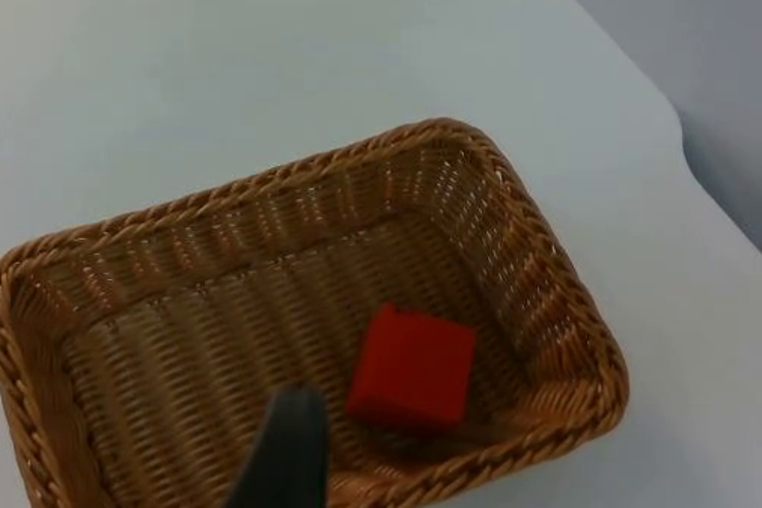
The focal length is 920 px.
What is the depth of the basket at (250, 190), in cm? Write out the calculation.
Physical size ≈ 29.6 cm
Edges: (13, 444), (575, 271)
Size in pixels = sqrt((575 - 13)^2 + (444 - 271)^2) = 588 px
Distance from the camera = focal length * physical size / size in pixels = 920 * 29.6 / 588 = 46.3 cm
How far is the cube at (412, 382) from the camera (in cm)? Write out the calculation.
Physical size ≈ 5.9 cm
Edges: (400, 428), (430, 316)
Size in pixels = sqrt((430 - 400)^2 + (428 - 316)^2) = 116 px
Distance from the camera = focal length * physical size / size in pixels = 920 * 5.9 / 116 = 46.8 cm
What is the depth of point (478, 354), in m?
0.520
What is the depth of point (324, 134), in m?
0.591
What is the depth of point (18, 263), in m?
0.453
